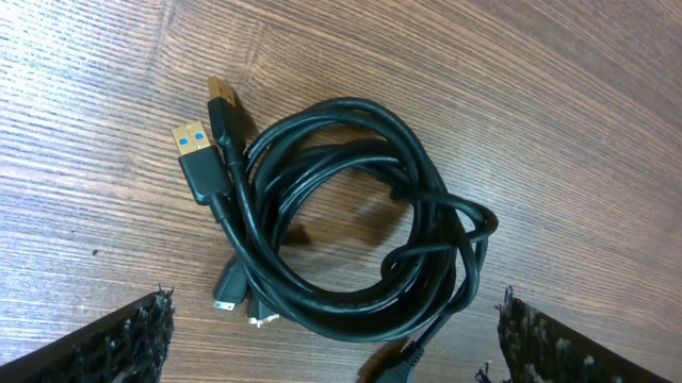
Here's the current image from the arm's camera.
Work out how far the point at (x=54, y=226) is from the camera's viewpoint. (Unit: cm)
14.6 cm
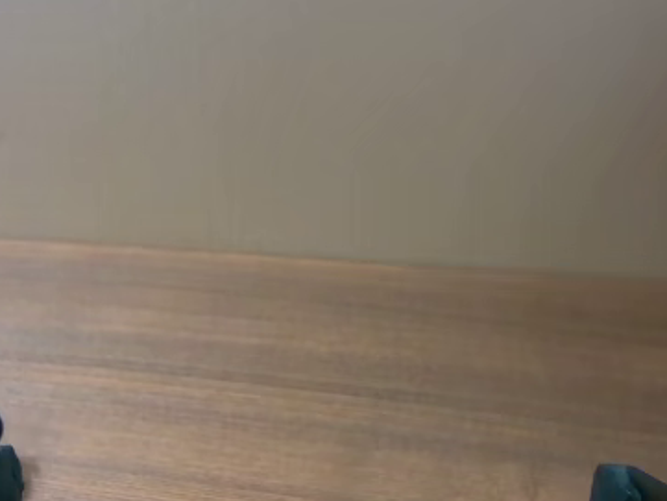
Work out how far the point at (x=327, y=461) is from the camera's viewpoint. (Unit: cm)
36.1 cm
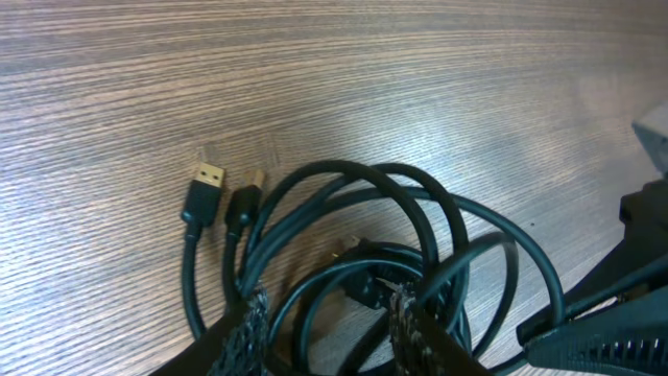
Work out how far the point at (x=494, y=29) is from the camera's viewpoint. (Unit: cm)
29.0 cm
